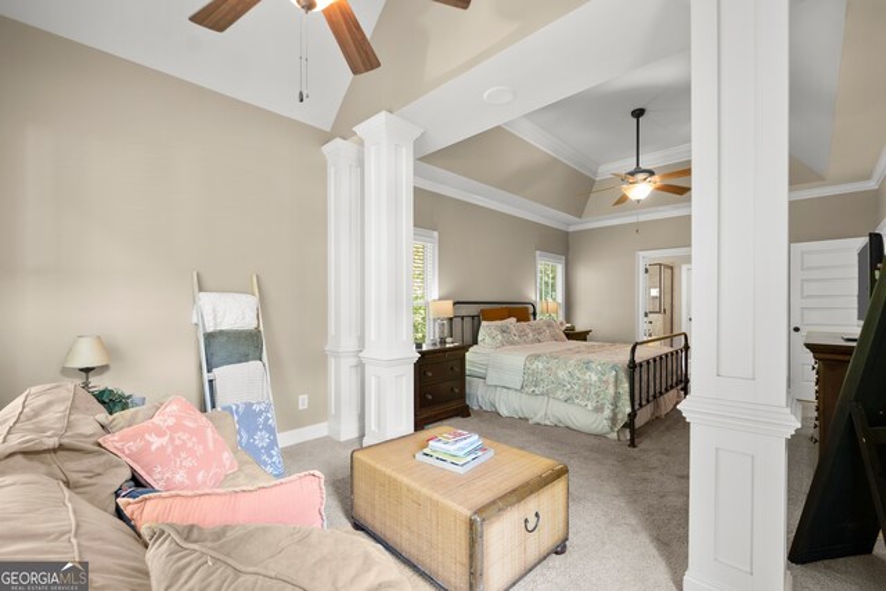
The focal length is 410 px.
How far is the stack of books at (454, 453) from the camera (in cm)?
205.1
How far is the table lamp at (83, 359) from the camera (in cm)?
248.8
